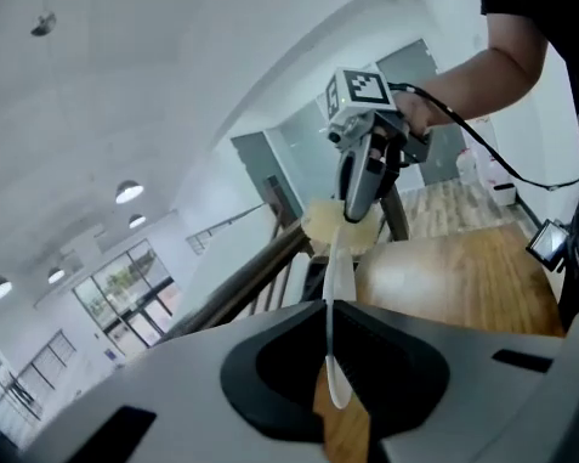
**Question:** Estimate depth: the sponge at (333, 221).
**Answer:** 0.21 meters

**Question:** Along the viewing direction, how far away is the spot at pixel (314, 128)?
**Answer:** 3.63 meters

**Question:** Quick one: depth of the spot at pixel (448, 114)?
**Answer:** 0.16 meters

**Question:** Work out how far the spot at pixel (251, 58) is from the camera's viewpoint.
**Answer:** 1.46 meters

**Question:** Can you see whether the spot at pixel (365, 188) or the spot at pixel (179, 271) is farther from the camera?
**Answer:** The spot at pixel (179, 271)

**Question:** what is distance of the spot at pixel (199, 153) to the camera
**Answer:** 3.04 meters

